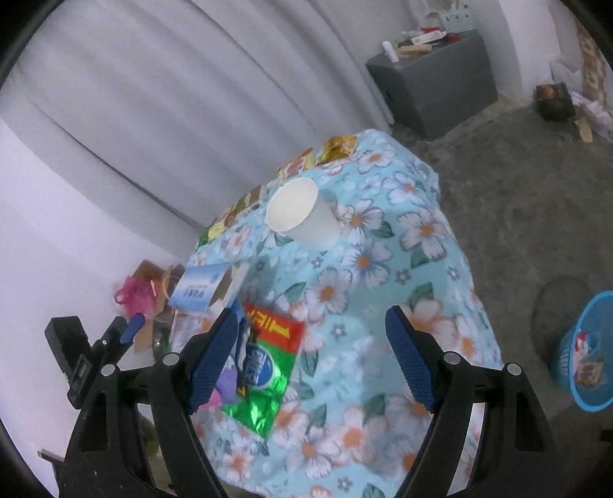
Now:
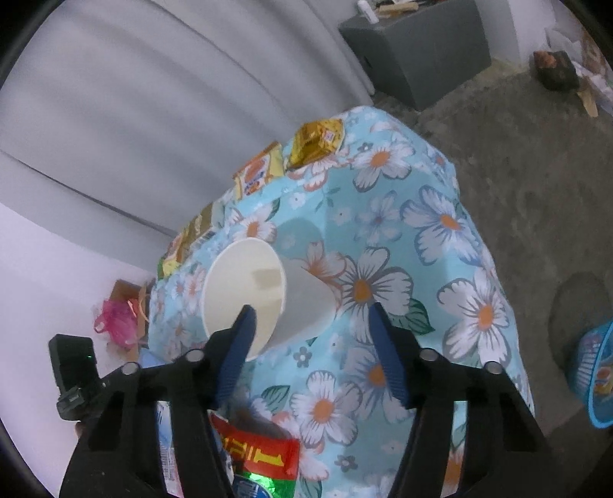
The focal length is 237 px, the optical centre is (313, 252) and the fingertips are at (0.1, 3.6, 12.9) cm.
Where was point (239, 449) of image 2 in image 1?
[260, 319]
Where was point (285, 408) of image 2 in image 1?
[300, 300]
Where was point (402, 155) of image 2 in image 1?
[388, 156]
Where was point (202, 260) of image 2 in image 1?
[248, 222]
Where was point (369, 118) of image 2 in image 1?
[373, 136]
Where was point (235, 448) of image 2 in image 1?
[257, 318]
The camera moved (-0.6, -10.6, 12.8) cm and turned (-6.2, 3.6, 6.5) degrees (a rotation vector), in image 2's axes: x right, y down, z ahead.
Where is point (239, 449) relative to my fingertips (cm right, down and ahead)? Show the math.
Same point in image 1: (260, 319)
Lens distortion: too large to triangulate
Depth by eye ≈ 13.7 cm
Right of the camera ≈ -6.2 cm
Down from the camera ≈ 16.3 cm
From the fingertips = (right, down, depth) - fingertips = (-6.2, 16.3, 13.7) - (0.1, 3.6, 12.9) = (-6.3, 12.7, 0.8) cm
If I closed now, would that point be between the fingertips? no
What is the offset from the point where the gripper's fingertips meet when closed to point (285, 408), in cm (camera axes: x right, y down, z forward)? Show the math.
Same point in image 1: (300, 300)
Lens distortion: too large to triangulate
Depth by eye ≈ 16.9 cm
Right of the camera ≈ -2.4 cm
Down from the camera ≈ 13.4 cm
From the fingertips = (right, down, depth) - fingertips = (-2.4, 13.4, 16.9) - (0.1, 3.6, 12.9) = (-2.5, 9.8, 4.0) cm
If I closed now, would that point be between the fingertips? no
